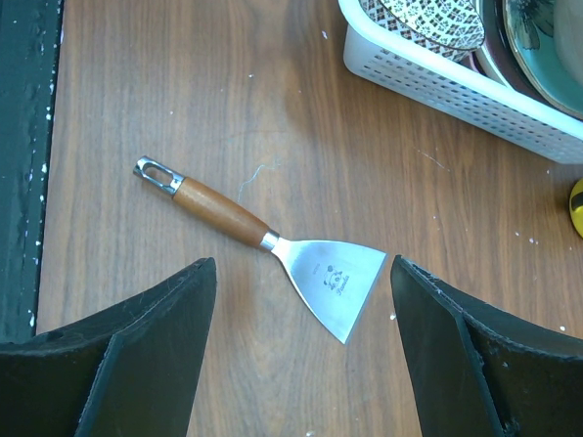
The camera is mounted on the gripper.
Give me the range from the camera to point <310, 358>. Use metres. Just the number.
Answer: 0.324
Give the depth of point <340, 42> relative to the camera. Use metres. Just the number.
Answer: 0.377
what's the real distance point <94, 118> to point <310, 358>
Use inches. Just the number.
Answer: 10.5
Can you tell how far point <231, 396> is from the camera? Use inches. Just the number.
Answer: 12.0
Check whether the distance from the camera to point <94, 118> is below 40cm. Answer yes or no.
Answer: yes
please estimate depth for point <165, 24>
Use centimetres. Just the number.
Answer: 34.1
